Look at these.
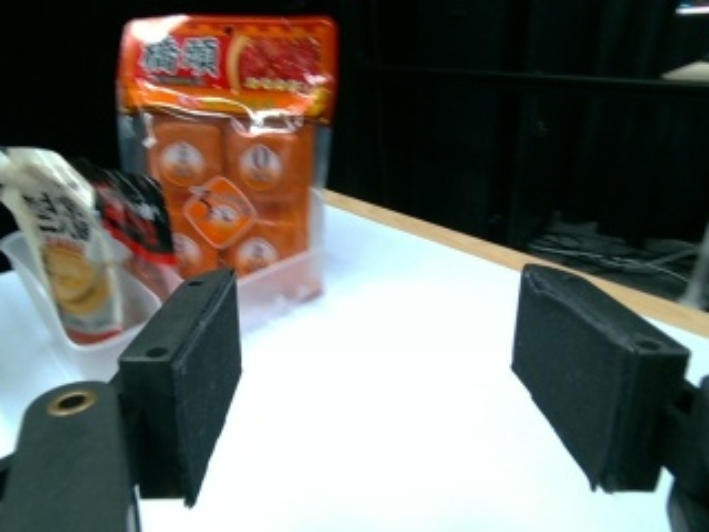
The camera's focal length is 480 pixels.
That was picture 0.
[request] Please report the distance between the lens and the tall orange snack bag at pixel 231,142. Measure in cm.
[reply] The depth is 40.9 cm.
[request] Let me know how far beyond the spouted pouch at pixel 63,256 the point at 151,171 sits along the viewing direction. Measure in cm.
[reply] It's 8.5 cm farther away.
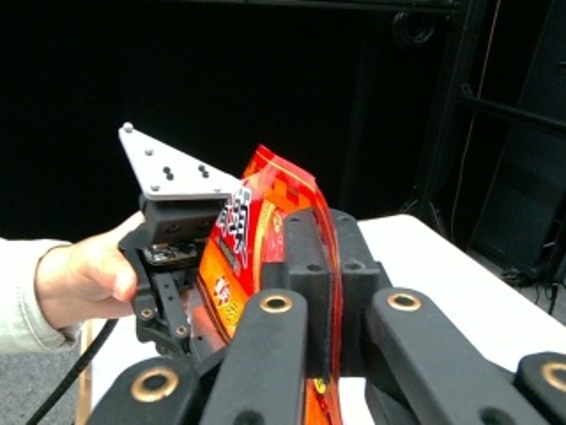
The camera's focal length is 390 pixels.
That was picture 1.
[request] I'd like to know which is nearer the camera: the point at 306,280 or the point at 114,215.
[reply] I'd say the point at 306,280.
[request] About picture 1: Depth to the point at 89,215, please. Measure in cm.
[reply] Its depth is about 118.8 cm.
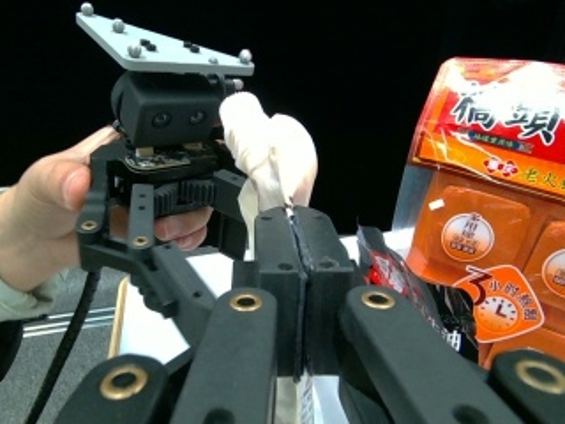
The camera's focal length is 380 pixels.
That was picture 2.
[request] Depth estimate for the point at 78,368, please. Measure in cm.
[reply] Its depth is about 113.3 cm.
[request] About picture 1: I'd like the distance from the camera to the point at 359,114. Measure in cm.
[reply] I'd say 144.8 cm.
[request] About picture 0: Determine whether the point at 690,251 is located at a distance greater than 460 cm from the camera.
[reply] No
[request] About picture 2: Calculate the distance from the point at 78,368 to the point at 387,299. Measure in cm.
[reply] Close to 132.8 cm.
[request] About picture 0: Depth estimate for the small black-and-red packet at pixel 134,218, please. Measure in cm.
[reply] It's about 33.5 cm away.
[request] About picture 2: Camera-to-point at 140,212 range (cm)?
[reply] Looks like 16.1 cm.
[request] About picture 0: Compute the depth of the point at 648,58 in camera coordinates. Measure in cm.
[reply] The depth is 180.7 cm.
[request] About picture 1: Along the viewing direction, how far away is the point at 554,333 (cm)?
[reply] Estimated at 49.6 cm.
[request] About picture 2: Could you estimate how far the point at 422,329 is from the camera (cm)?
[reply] It's 6.4 cm away.
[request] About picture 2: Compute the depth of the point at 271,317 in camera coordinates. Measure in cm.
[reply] It's 6.4 cm away.
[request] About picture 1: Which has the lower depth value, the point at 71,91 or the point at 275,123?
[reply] Closer: the point at 71,91
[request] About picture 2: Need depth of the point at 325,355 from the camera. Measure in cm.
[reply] About 8.2 cm from the camera.
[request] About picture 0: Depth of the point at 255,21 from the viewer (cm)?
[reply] It's roughly 40.9 cm from the lens.
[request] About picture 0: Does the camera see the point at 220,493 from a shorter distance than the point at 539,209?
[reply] Yes
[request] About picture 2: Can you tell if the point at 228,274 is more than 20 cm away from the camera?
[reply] Yes
